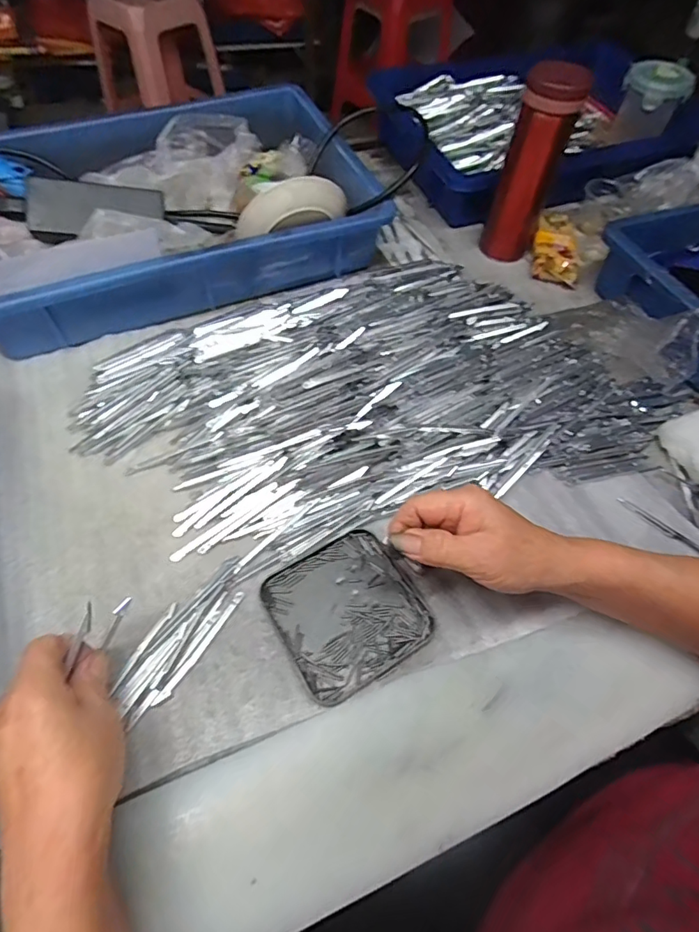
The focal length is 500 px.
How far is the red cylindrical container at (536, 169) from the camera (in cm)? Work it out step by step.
Opposite edges: (566, 61), (499, 261)
Actual size ≈ 23.3 cm
Size in pixels = √((566 - 499)² + (261 - 61)²) = 211 px
Depth = focal length × actual size / size in pixels = 500 × 23.3 / 211 = 55.2 cm
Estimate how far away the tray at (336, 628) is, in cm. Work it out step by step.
Opposite edges: (314, 551), (384, 676)
Actual size ≈ 10.5 cm
Size in pixels = √((384 - 314)² + (676 - 551)²) = 143 px
Depth = focal length × actual size / size in pixels = 500 × 10.5 / 143 = 36.7 cm
